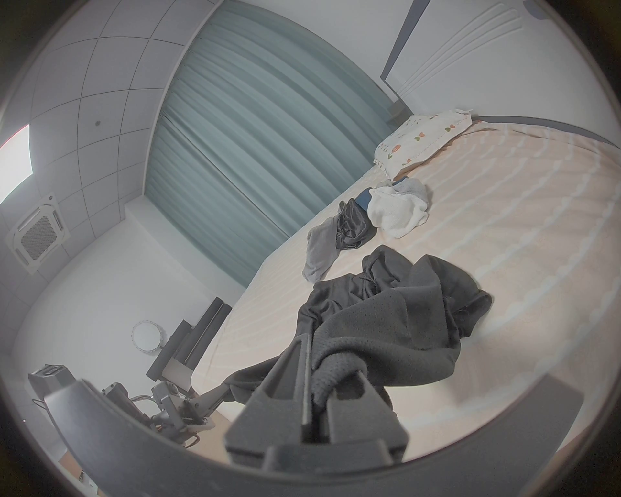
From where this photo was taken, how far away is the spot at pixel (218, 178)? In meters, please. Answer in JSON.
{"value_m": 1.78}
Compare the depth of the spot at pixel (332, 195) and the spot at pixel (421, 237). Which is farther? Answer in JSON.
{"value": "spot at pixel (332, 195)"}
If I'm looking through this camera, how far away is the spot at pixel (357, 218)? In meters, please. Answer in JSON.
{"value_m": 0.51}
Depth difference? the spot at pixel (198, 272) vs. the spot at pixel (264, 136). In meters, please. Answer in JSON.
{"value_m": 1.08}
What's the distance from my viewpoint to the spot at pixel (351, 147)? In meters, please. Answer in JSON.
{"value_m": 1.33}
